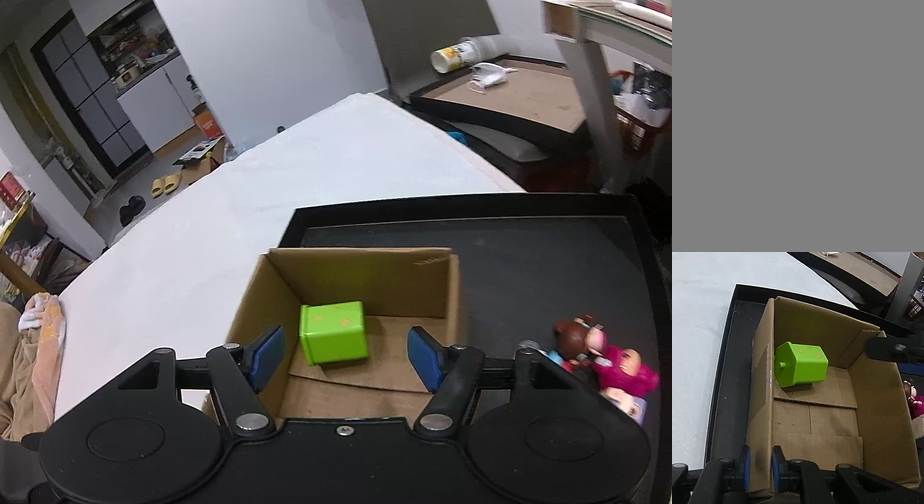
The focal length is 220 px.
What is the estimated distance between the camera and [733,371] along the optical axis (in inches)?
10.44

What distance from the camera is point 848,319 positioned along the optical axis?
9.84 inches

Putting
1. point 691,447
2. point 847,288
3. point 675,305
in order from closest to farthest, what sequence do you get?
point 691,447 → point 675,305 → point 847,288

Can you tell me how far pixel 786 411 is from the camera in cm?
24.9

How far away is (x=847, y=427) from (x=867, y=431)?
2.7cm

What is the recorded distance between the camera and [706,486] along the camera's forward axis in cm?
6.6

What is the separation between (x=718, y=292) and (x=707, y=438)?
0.896 feet

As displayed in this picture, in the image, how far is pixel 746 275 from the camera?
0.41 m

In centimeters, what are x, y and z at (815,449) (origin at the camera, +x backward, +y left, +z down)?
(-23.0, -2.1, 7.8)

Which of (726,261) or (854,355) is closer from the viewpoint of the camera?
(854,355)

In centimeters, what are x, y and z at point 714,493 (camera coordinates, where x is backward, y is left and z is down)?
(-6.3, 2.7, 3.9)

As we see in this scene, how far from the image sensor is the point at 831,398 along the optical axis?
0.911 feet

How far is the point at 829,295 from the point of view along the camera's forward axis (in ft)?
1.48

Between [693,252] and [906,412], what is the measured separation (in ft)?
1.76

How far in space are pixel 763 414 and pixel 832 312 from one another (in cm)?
15.1

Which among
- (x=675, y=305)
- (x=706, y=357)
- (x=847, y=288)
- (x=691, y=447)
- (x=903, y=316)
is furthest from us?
(x=903, y=316)

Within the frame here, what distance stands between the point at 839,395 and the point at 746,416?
0.12 metres

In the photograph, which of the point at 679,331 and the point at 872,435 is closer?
the point at 872,435

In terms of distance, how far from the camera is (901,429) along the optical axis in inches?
7.90

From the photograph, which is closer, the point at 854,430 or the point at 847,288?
the point at 854,430

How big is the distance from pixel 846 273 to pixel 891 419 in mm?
454

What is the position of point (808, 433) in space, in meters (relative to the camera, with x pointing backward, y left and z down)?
(-0.241, -0.013, 0.063)

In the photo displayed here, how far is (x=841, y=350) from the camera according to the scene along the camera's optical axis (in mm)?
287
